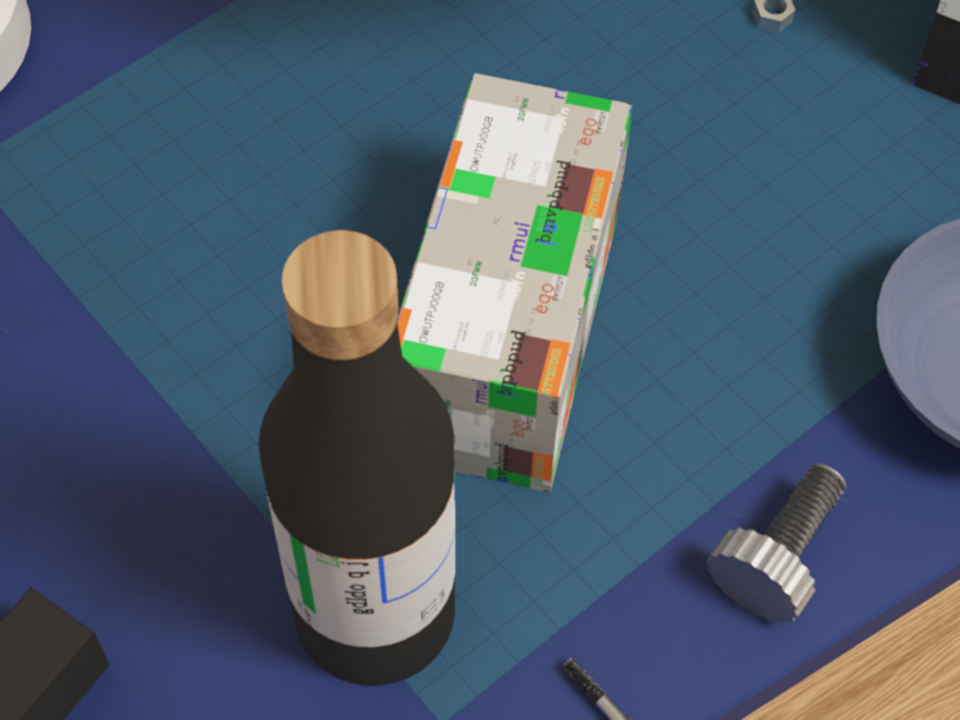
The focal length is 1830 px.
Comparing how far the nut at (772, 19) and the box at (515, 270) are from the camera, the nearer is the box.
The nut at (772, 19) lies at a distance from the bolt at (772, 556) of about 274mm.
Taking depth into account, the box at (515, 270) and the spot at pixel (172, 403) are 156mm apart.
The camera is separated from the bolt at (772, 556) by 653mm.
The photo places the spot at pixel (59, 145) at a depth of 785mm.
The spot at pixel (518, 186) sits 681mm from the camera.
